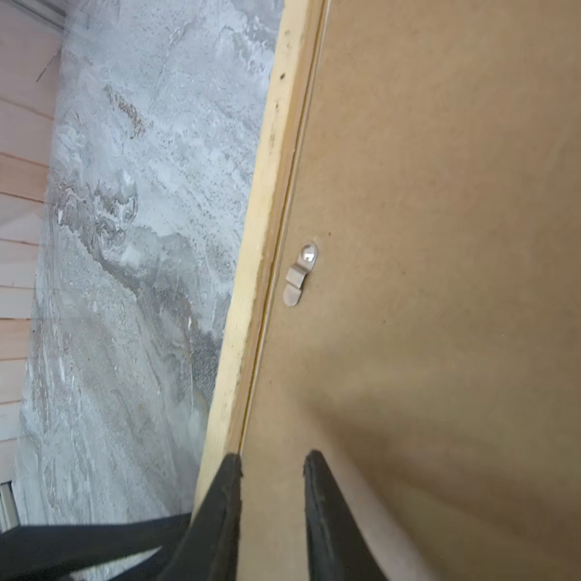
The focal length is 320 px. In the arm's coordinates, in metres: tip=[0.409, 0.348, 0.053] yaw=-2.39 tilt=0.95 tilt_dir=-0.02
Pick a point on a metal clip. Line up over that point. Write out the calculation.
Metal clip: pixel (305, 263)
Spot straight below the gripper: (318, 448)
Offset right in the picture ≈ -0.003 m
Offset up in the picture ≈ 0.061 m
Picture right, in the arm's axes = (cos(yaw), sin(yaw)) = (cos(-2.39), sin(-2.39)) = (-0.731, -0.683)
Picture up, in the arm's axes = (-sin(yaw), cos(yaw)) = (0.683, -0.731)
Move = offset right × picture right + offset up × picture up = -0.003 × (-0.731, -0.683) + 0.061 × (0.683, -0.731) = (0.044, -0.043) m
Target = tip + move = (0.409, 0.348) + (0.044, -0.043) = (0.453, 0.305) m
Distance to move = √(0.044² + (-0.043)²) = 0.062 m
Lined up to begin with (within 0.02 m)? 0.062 ≥ 0.02, so no
